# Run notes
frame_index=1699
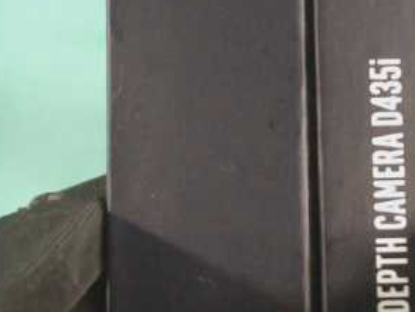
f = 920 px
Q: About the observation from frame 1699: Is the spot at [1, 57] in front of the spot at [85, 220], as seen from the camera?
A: no
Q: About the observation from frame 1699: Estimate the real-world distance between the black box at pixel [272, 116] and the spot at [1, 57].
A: around 387 millimeters
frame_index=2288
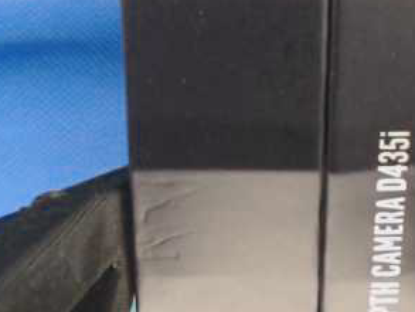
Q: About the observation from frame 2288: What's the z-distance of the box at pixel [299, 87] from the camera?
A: around 133 millimeters
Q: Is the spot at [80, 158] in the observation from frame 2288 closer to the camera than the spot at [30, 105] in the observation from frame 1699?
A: yes
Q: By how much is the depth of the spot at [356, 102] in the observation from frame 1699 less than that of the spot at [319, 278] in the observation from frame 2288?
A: 20 millimeters
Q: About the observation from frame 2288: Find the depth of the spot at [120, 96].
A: around 239 millimeters
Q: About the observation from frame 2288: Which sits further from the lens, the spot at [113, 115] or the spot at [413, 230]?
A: the spot at [113, 115]
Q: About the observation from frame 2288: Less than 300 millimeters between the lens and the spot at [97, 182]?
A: yes
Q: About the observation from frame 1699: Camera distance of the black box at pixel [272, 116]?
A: around 126 millimeters
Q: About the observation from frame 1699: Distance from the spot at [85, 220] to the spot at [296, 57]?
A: around 36 millimeters
